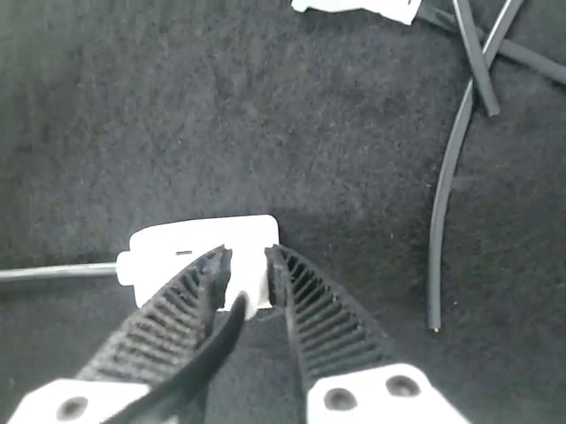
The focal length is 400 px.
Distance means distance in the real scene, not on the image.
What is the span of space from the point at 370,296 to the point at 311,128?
0.204 feet

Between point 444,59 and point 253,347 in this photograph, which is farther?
point 253,347

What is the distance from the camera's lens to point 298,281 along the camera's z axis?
11.1 centimetres

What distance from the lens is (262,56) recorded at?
0.134 meters

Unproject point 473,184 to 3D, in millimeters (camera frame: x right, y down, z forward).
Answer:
(64, -7, 133)

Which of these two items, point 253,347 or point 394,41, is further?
point 253,347

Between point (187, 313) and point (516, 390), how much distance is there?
12.2cm

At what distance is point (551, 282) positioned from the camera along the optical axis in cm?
13.4

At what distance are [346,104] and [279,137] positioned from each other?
0.025 meters

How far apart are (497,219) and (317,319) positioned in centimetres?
7.7

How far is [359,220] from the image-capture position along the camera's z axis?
0.139 meters

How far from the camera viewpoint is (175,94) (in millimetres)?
139

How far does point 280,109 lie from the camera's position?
0.446 ft

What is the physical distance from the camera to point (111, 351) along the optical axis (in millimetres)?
84

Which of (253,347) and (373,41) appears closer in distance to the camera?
(373,41)

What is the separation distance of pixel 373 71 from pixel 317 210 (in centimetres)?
4.9

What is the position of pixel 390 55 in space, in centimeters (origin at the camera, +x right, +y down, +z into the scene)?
(3.6, -4.9, 12.9)

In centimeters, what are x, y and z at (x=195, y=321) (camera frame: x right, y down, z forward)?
(-1.9, 2.7, 9.4)

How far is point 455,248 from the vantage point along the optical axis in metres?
0.136

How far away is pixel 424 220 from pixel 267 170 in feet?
0.184

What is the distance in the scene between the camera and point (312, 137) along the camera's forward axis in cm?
13.6
